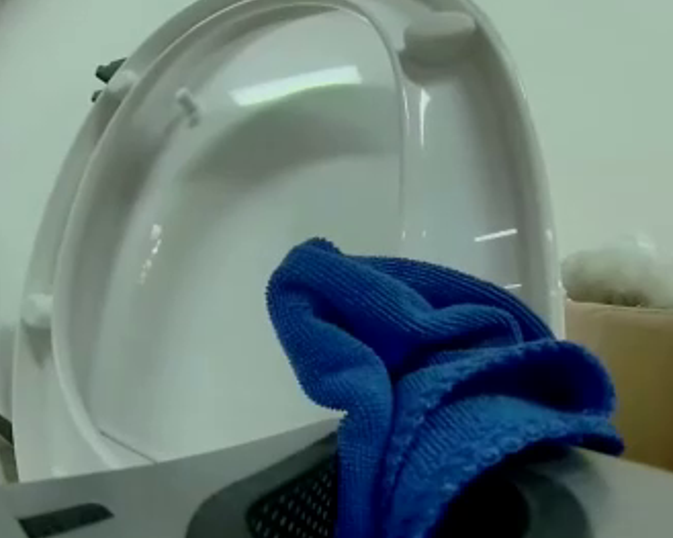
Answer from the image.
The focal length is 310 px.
Assess if pixel (485, 72) is at a larger distance from the camera than pixel (185, 164).
A. No B. Yes
Answer: A
Give me the depth of pixel (293, 230).
A. 0.229 m B. 0.470 m C. 0.054 m D. 0.111 m
Answer: A
What's the range from the camera to pixel (281, 281)?
A. 0.102 m B. 0.219 m C. 0.048 m
Answer: A
Work out how far pixel (268, 344) is from the camera's viewpoint.
A. 0.029 m B. 0.212 m C. 0.110 m D. 0.057 m
Answer: B
